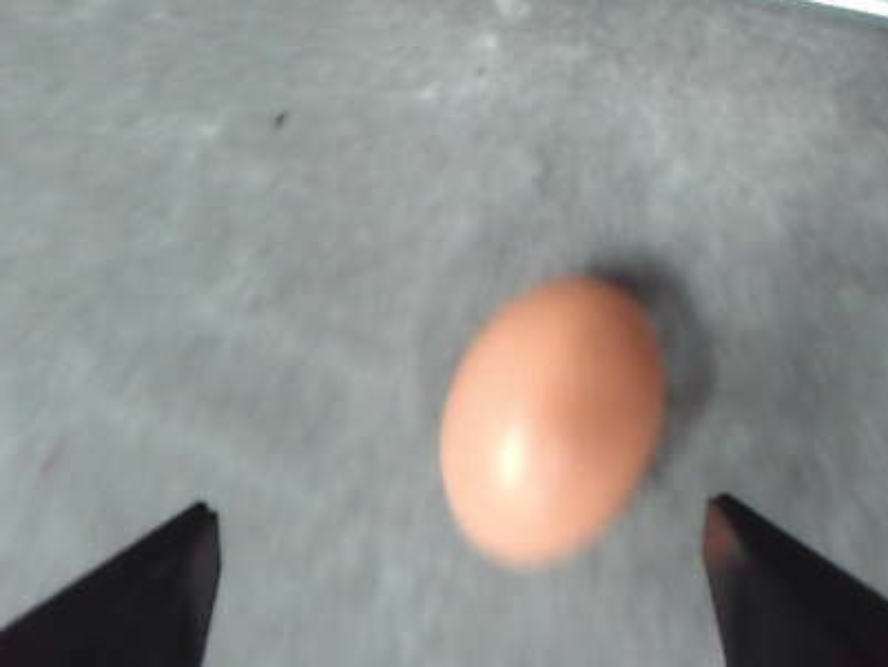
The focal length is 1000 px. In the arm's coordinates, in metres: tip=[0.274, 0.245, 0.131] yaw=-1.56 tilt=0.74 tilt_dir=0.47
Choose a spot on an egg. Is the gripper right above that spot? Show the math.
Egg: pixel (554, 411)
Where the gripper would land: (642, 553)
Offset right in the image ≈ -0.008 m
Offset up in the image ≈ 0.025 m
Image right, in the arm's axes = (cos(yaw), sin(yaw)) = (cos(-1.56), sin(-1.56)) = (0.011, -1.000)
Image up, in the arm's axes = (-sin(yaw), cos(yaw)) = (1.000, 0.011)
Move = offset right × image right + offset up × image up = -0.008 × (0.011, -1.000) + 0.025 × (1.000, 0.011) = (0.025, 0.008) m
Goal = tip + move = (0.274, 0.245) + (0.025, 0.008) = (0.299, 0.253) m
Distance to move = √(0.025² + 0.008²) = 0.026 m
Lined up (within 0.02 m)? 0.026 ≥ 0.02, so no
